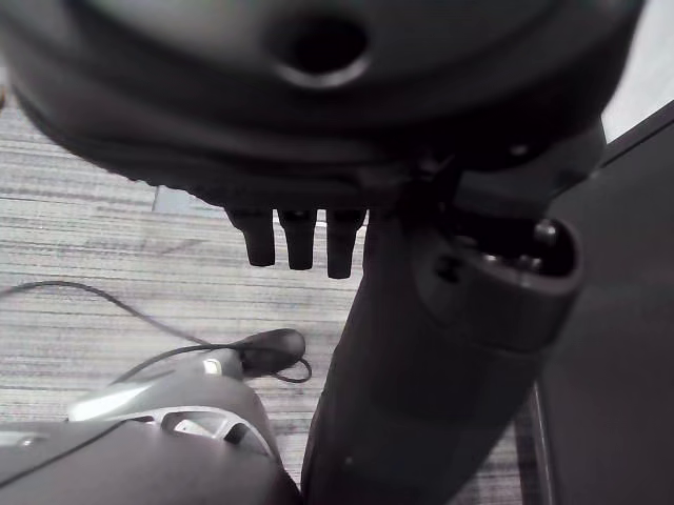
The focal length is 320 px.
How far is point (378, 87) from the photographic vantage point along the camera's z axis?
4.4cm

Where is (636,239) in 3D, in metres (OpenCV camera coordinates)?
(0.260, -0.022, 0.275)

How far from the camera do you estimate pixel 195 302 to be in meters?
0.605

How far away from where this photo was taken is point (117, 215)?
0.625 m

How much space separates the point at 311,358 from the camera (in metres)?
0.608

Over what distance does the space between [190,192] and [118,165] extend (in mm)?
13

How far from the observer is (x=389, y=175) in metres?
0.056

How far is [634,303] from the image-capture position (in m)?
0.276

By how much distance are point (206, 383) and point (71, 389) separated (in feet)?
1.746

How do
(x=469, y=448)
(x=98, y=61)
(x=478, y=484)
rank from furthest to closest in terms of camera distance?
(x=478, y=484) > (x=469, y=448) > (x=98, y=61)

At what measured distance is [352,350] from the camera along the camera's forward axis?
0.076 meters

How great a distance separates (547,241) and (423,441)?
5.0 cm

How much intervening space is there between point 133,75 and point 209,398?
0.182m

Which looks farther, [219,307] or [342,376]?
[219,307]

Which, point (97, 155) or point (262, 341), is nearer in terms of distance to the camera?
point (97, 155)

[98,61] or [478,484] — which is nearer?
[98,61]

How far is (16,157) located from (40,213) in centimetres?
13.9

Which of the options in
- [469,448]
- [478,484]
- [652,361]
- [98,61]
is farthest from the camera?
[478,484]

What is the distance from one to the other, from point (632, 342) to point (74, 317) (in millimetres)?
799

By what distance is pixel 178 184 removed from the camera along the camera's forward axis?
2.51 inches

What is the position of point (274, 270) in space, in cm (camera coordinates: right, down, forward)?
(-13.0, 1.2, 63.7)

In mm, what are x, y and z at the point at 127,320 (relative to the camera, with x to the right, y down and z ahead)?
(-389, 103, 584)

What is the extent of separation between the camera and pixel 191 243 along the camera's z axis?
0.629 metres
